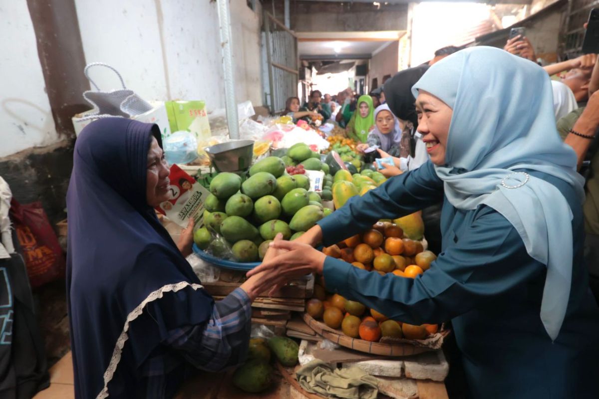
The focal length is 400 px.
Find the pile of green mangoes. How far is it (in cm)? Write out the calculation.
Location: (260, 207)
Endpoints: (194, 242), (331, 177)
Apparent size = sqrt((331 - 194)^2 + (242 - 177)^2) = 152 px
Real size: about 54.8 cm
Distance from the camera = focal length * real size / apparent size = 400 * 54.8 / 152 = 144.2 cm
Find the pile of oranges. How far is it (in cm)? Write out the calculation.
Location: (381, 262)
Endpoints: (347, 335), (401, 228)
Apparent size = sqrt((401 - 347)^2 + (335 - 228)^2) = 120 px
Real size: about 40.8 cm
Distance from the camera = focal length * real size / apparent size = 400 * 40.8 / 120 = 136.0 cm
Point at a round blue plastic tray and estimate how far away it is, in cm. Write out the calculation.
Location: (224, 261)
Endpoints: (193, 251), (252, 268)
Apparent size = sqrt((252 - 193)^2 + (268 - 251)^2) = 61 px
Real size: about 20.9 cm
Distance from the camera = focal length * real size / apparent size = 400 * 20.9 / 61 = 137.0 cm
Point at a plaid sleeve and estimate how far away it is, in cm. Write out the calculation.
Location: (216, 335)
Endpoints: (186, 360), (251, 308)
Apparent size = sqrt((251 - 186)^2 + (360 - 308)^2) = 83 px
Real size: about 21.0 cm
Distance from the camera = focal length * real size / apparent size = 400 * 21.0 / 83 = 101.2 cm
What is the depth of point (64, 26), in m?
2.10
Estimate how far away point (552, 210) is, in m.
0.95
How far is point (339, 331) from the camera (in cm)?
125.8
